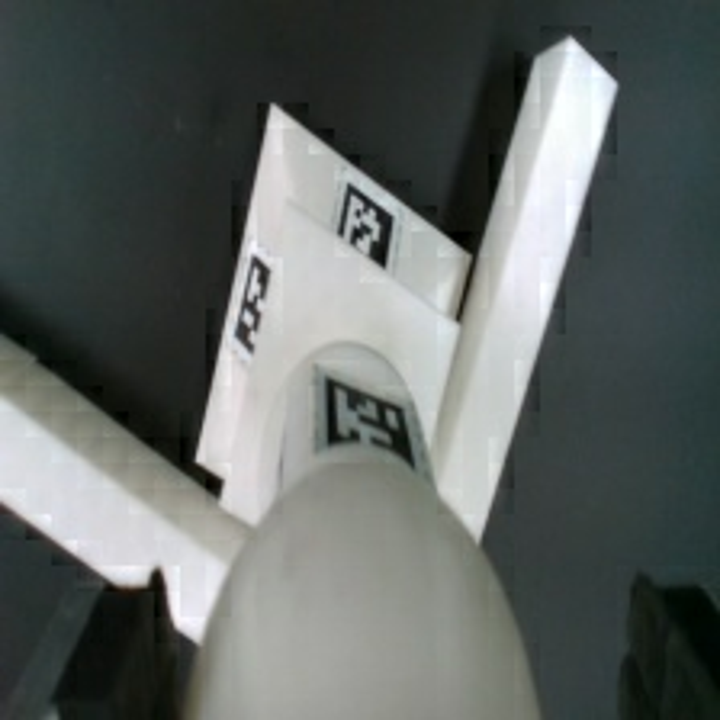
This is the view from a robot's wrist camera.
is the camera less than 10 centimeters away from the spot at pixel (679, 204)
Answer yes or no.
no
Nearer to camera: the spot at pixel (297, 306), or the spot at pixel (8, 560)?
the spot at pixel (297, 306)
What is the depth value of the spot at pixel (306, 255)?
14.6 centimeters
Measure the spot at pixel (699, 522) to the spot at pixel (306, 255), straight line.
20.6 centimeters
